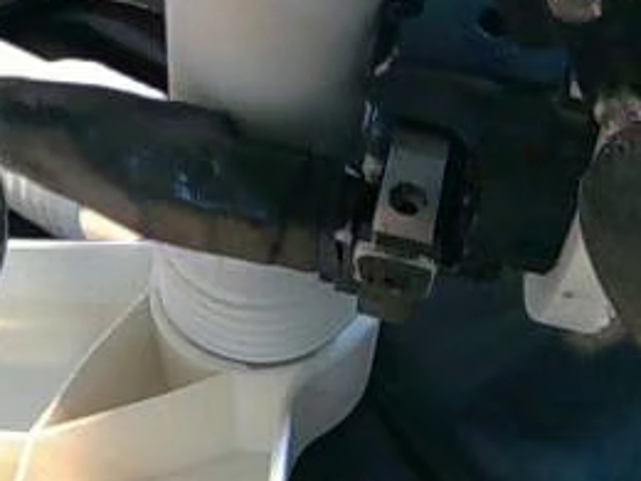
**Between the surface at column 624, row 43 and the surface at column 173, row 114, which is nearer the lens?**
surface at column 624, row 43

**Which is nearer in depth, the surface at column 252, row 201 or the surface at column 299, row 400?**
surface at column 252, row 201

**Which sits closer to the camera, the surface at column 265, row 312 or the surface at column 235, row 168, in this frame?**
surface at column 235, row 168

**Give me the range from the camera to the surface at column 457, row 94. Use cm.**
15.5

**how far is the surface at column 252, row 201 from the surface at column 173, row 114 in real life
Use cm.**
2.1

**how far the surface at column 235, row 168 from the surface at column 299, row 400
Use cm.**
8.8

